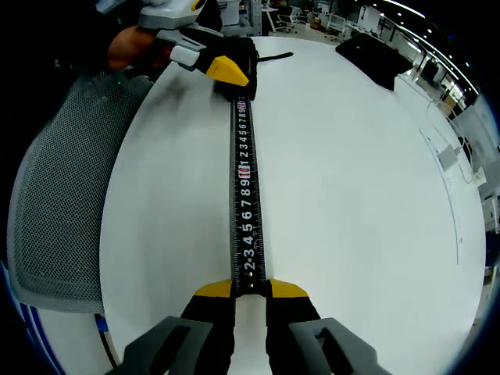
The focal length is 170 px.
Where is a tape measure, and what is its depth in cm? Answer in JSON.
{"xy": [247, 238], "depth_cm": 11.7}
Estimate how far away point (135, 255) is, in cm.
13.3
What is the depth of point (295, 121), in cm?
17.8
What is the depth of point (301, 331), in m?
0.047
